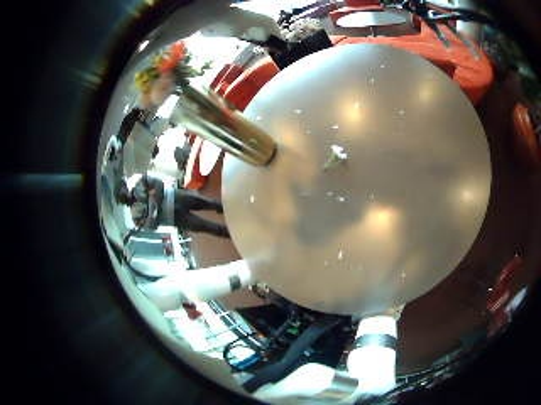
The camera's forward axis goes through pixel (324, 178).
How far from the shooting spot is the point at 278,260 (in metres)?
0.290

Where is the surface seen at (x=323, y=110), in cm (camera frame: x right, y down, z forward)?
(-0.3, -18.2, 31.5)

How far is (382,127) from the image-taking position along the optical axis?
0.816 feet

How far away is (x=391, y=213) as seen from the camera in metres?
0.217

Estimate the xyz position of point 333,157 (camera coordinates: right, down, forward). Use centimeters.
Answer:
(2.0, -4.6, 28.2)

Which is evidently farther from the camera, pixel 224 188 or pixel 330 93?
pixel 224 188

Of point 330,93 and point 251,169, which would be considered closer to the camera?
point 330,93

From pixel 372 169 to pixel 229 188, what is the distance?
0.511 meters

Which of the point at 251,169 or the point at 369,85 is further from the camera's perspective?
the point at 251,169

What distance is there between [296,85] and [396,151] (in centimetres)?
40.0

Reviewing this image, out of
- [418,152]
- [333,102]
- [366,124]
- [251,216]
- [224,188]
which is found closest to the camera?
[418,152]

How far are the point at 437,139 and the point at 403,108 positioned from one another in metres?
0.101

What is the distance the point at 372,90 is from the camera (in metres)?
0.271

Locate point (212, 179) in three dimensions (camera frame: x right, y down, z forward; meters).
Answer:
(-2.235, 0.028, 1.987)

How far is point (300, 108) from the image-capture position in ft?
1.149

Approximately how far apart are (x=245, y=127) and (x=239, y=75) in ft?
14.303

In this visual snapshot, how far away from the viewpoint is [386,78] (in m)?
0.261

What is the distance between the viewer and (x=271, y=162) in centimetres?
35.2

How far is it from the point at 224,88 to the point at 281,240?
8.363 feet

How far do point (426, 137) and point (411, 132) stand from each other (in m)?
0.034

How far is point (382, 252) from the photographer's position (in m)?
0.208

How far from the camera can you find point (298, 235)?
28.1 centimetres

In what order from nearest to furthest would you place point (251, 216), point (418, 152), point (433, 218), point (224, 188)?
point (433, 218) < point (418, 152) < point (251, 216) < point (224, 188)
